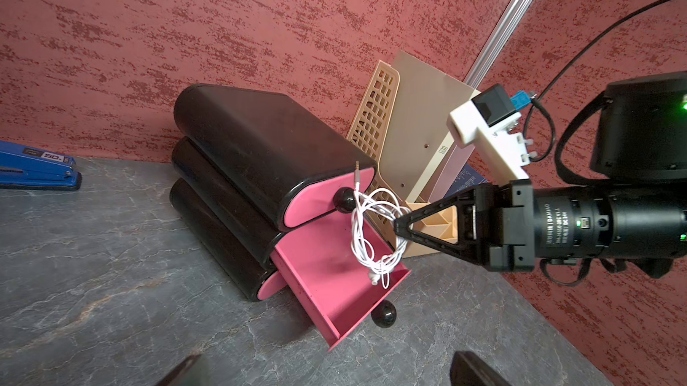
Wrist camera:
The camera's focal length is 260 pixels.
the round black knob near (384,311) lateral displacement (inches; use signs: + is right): 2.5
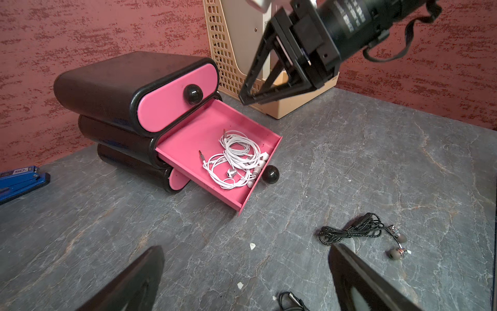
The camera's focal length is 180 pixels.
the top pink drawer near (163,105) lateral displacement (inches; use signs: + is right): -4.7
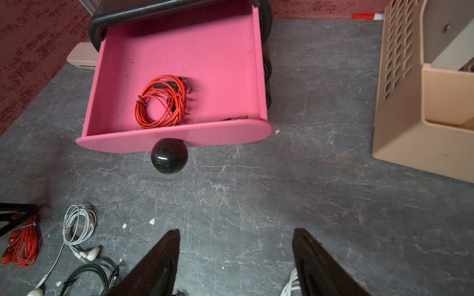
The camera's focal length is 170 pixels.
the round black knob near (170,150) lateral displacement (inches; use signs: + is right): -2.1
